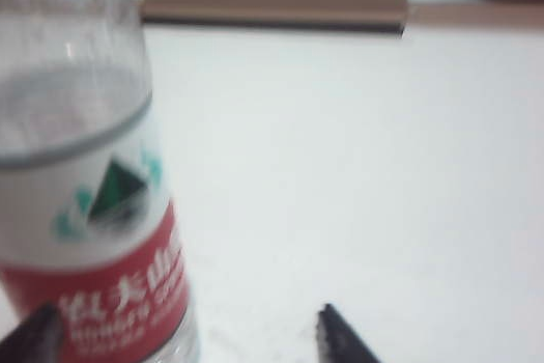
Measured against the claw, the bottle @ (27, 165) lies left.
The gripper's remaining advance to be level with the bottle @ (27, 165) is 0.032m.
